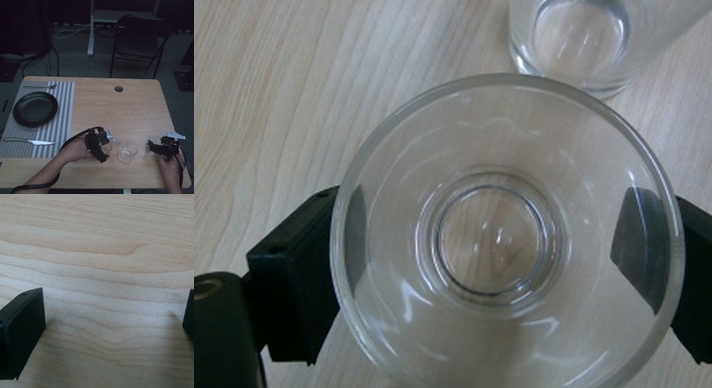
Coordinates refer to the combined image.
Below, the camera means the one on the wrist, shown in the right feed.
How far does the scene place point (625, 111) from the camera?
0.517ft

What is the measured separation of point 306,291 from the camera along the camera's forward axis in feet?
0.232

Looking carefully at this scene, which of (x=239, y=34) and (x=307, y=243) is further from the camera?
(x=239, y=34)

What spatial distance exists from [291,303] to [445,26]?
5.84 inches

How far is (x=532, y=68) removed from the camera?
0.162 m

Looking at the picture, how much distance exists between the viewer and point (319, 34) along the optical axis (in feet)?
0.580

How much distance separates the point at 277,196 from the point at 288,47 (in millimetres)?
76

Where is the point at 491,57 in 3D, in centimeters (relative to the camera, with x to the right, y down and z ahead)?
(1.8, -6.5, 16.7)

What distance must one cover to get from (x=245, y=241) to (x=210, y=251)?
0.017m

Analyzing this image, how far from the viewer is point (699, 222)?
0.074 meters

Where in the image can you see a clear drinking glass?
[505, 243]

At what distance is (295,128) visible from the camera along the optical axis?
0.172 m

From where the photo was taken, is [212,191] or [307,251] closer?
[307,251]

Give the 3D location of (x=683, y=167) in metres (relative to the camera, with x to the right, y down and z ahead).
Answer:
(0.102, -0.012, 0.152)

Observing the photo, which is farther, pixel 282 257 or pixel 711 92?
pixel 711 92

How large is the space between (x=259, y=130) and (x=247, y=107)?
14 millimetres

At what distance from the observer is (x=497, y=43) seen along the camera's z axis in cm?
16.8

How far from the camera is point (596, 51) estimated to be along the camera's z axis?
0.161 metres
